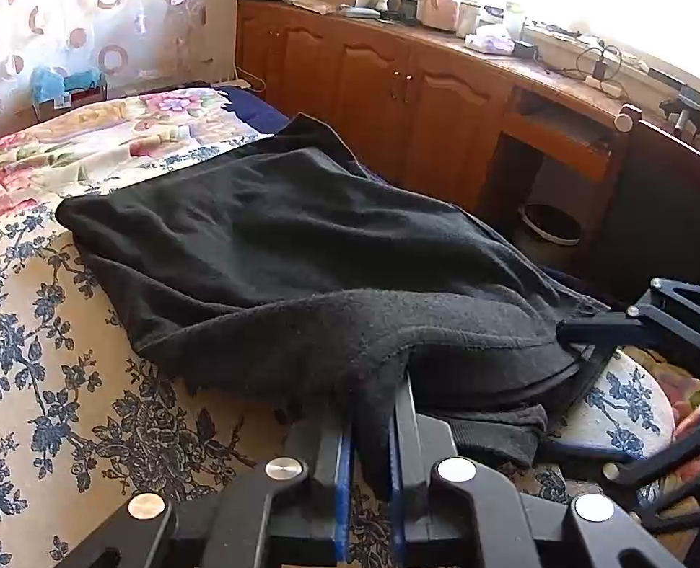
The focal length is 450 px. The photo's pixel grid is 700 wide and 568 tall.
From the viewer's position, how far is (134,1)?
57.06 inches

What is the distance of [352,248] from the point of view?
263mm

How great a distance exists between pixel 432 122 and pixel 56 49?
1.57 metres

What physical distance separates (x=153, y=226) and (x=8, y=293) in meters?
0.12

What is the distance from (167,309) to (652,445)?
0.29 metres

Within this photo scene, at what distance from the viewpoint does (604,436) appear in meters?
0.22

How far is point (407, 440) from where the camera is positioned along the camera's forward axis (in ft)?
0.28

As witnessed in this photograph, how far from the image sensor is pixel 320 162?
0.33m

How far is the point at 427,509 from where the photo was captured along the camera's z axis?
0.07 metres

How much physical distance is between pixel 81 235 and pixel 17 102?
5.848ft

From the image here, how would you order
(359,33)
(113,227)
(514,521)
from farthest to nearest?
(359,33) > (113,227) > (514,521)

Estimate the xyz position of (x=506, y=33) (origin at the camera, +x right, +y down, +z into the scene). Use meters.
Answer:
(0.504, -0.820, 1.223)

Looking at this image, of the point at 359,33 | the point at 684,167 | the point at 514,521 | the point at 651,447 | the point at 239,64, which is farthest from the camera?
the point at 239,64

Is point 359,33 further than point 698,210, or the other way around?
point 359,33

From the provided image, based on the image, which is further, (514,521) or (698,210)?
(698,210)

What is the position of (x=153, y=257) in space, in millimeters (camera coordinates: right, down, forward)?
(-118, -15, 248)

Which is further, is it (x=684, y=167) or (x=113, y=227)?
(x=684, y=167)

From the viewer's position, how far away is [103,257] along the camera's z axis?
0.26m

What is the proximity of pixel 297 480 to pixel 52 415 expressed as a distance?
18.4cm

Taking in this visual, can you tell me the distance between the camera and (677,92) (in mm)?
967

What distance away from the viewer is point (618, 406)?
23.4cm

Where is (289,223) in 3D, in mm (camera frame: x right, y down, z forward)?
(-38, -38, 277)

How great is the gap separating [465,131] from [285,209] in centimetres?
112.0
